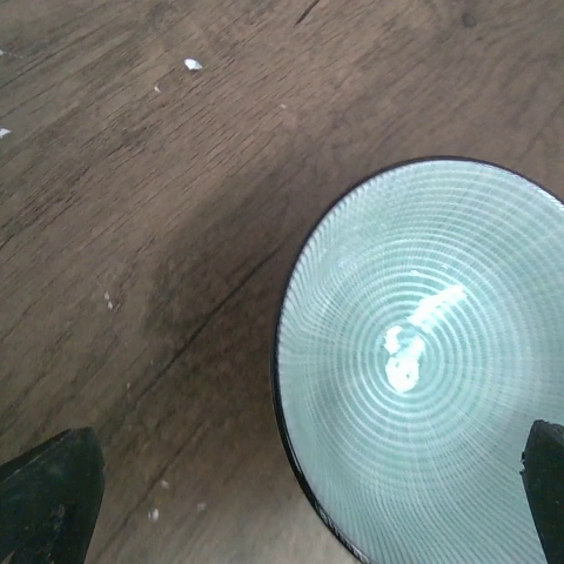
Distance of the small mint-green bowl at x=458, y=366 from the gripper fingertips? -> The small mint-green bowl at x=458, y=366 is 3.3 in away.
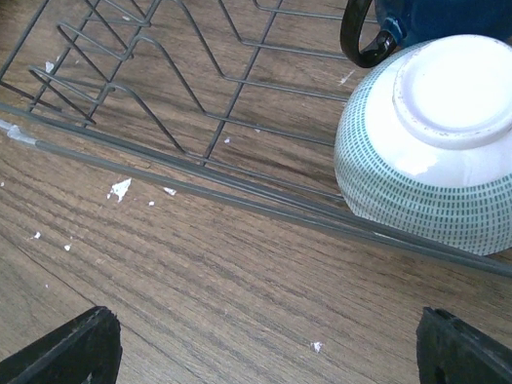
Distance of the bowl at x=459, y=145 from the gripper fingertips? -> The bowl at x=459, y=145 is 4.1 in away.
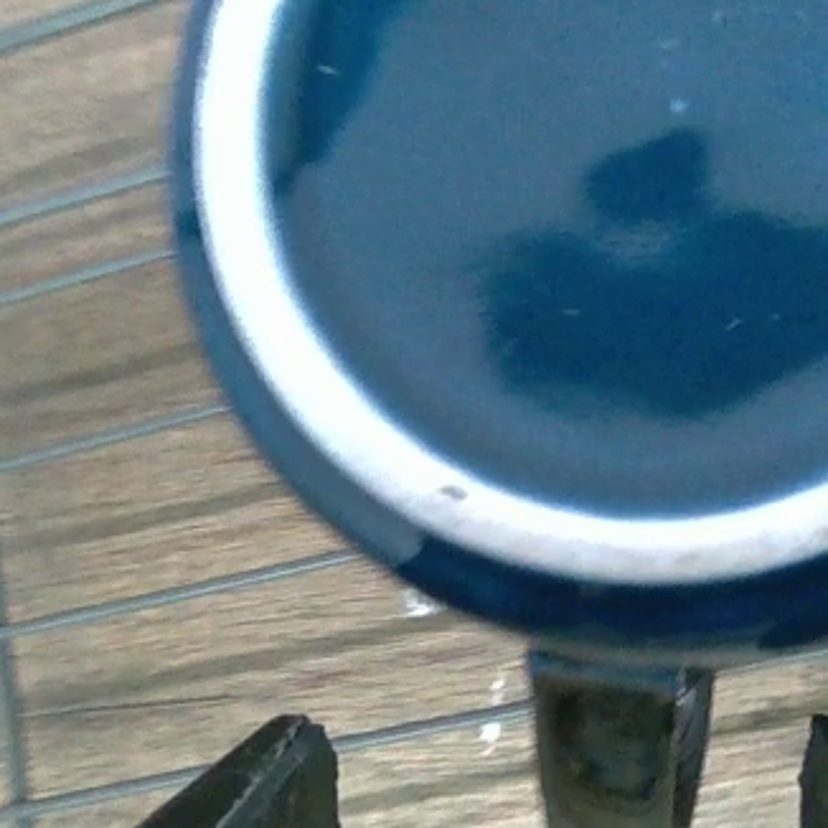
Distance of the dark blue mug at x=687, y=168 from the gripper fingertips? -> The dark blue mug at x=687, y=168 is 2.3 in away.
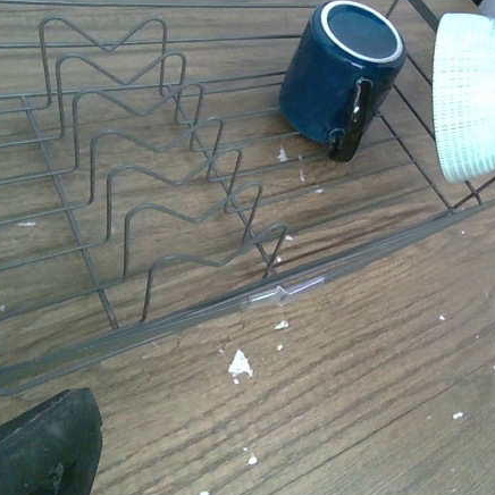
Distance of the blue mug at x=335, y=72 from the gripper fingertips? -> The blue mug at x=335, y=72 is 11.9 in away.
